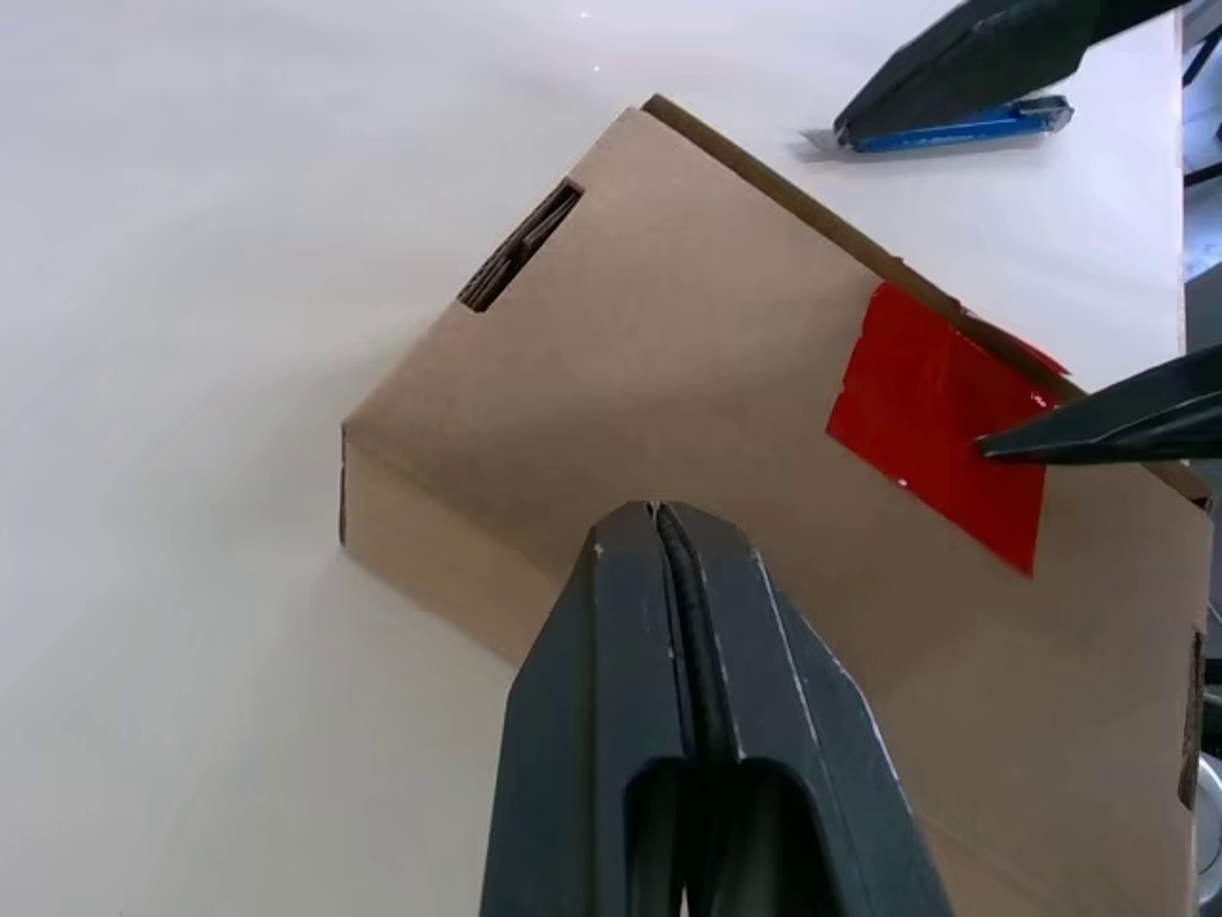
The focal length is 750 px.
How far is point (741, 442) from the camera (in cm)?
11.0
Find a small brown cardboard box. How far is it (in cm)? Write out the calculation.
Position in the image: (652, 342)
Edges: (462, 295), (1190, 797)
Apparent span = √((1190 - 462)² + (797 - 295)²) = 884 px
Physical span ≈ 12.6 cm
Distance from the camera = focal length × physical span / apparent span = 750 × 12.6 / 884 = 10.7 cm
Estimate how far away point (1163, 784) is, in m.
0.105
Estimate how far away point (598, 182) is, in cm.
12.2
